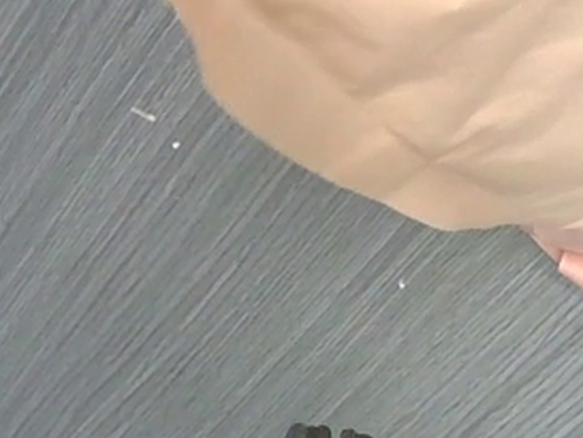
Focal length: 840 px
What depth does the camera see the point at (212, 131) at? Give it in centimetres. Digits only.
32.5

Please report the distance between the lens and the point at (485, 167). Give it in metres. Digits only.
0.129

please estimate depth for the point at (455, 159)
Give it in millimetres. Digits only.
120

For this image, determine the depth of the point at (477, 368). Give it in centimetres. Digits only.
29.6

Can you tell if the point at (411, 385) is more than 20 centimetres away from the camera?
yes

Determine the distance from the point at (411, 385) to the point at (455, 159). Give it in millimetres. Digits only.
200

